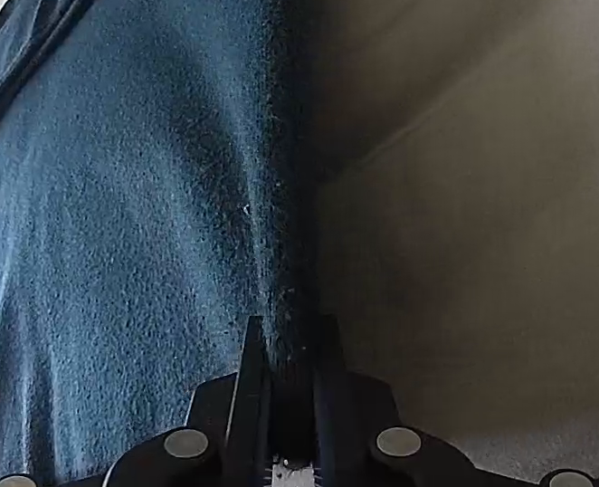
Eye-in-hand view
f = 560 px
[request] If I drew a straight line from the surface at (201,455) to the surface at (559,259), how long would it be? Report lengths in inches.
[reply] 4.2 in
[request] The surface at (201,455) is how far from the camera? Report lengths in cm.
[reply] 7.7 cm
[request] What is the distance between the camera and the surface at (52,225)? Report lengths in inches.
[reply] 12.2 in
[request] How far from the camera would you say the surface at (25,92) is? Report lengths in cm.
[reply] 42.8 cm
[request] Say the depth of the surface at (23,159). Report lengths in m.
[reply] 0.380 m
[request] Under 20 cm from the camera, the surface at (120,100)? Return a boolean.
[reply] False
